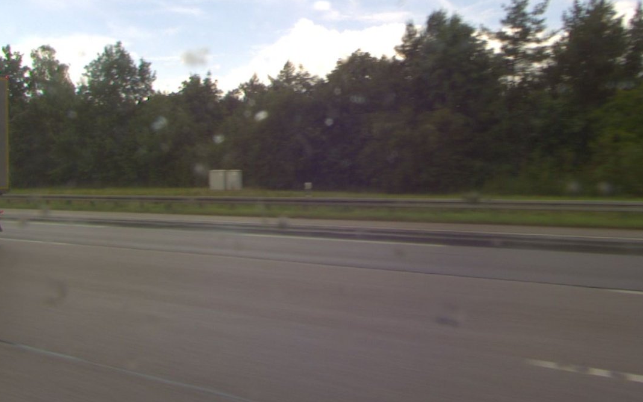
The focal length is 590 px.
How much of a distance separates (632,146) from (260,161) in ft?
71.4

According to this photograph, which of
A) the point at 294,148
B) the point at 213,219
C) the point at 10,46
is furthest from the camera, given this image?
the point at 294,148

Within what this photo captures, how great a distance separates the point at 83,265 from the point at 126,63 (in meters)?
43.9

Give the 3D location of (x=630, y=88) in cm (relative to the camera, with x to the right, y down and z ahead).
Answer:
(1760, -614, 3291)

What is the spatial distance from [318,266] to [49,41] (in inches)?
359

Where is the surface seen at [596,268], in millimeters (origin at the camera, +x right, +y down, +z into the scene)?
(4586, 1085, 9763)

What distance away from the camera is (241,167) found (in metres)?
40.6

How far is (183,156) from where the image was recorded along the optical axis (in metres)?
44.1

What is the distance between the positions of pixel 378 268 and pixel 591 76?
28310 mm

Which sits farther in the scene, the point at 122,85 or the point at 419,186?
the point at 122,85

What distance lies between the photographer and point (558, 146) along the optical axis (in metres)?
31.9

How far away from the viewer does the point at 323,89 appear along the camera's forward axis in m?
39.1

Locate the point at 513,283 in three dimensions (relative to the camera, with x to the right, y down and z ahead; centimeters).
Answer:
(278, 114, 851)

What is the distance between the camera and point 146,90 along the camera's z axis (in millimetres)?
52522

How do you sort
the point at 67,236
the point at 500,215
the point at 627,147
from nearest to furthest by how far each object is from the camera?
the point at 67,236
the point at 500,215
the point at 627,147

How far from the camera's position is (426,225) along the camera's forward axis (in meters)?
19.0

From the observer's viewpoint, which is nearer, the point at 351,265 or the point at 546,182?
the point at 351,265

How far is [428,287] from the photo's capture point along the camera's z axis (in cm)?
826

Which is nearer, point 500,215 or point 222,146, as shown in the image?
point 500,215

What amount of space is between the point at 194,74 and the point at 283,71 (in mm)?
9860

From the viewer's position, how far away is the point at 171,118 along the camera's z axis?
151 feet

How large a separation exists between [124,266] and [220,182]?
25.4 m

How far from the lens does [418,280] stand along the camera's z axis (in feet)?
28.7
